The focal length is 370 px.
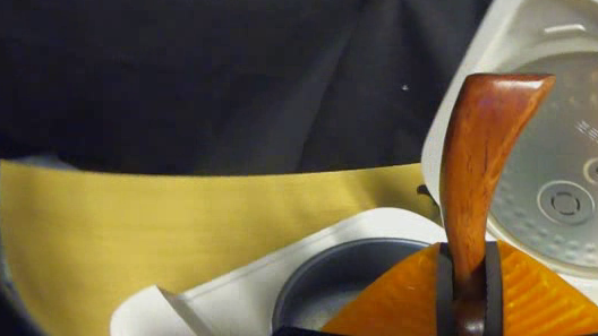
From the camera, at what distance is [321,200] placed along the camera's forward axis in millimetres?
542

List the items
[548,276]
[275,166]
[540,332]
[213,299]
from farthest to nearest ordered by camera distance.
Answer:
[275,166]
[213,299]
[548,276]
[540,332]

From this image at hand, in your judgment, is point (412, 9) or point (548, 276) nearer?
point (548, 276)

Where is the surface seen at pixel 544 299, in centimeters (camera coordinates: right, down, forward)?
(6.5, 5.1, 8.6)

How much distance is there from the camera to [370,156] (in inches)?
34.42

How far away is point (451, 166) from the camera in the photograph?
10.3cm

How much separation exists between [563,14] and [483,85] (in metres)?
0.09

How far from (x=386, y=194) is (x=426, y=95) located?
0.30 m

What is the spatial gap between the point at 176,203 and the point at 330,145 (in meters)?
0.51

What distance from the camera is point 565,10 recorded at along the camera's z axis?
0.380ft

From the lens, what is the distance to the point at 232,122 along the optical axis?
41.88 inches

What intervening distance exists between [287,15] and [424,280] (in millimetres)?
898

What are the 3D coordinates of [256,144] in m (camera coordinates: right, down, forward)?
(-0.130, -0.074, 1.106)

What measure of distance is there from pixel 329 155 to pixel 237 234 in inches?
20.28

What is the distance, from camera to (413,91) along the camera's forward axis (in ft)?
2.37

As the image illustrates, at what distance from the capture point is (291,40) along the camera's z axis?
0.90 meters

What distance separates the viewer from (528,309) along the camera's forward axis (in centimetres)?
8.5

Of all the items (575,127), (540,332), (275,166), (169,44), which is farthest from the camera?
(275,166)

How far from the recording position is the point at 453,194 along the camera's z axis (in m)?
0.11

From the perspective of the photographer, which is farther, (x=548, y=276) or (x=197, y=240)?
(x=197, y=240)

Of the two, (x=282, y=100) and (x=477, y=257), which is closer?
(x=477, y=257)

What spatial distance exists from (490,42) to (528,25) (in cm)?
2.3

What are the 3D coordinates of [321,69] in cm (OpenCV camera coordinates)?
(5.1, -27.8, 89.6)
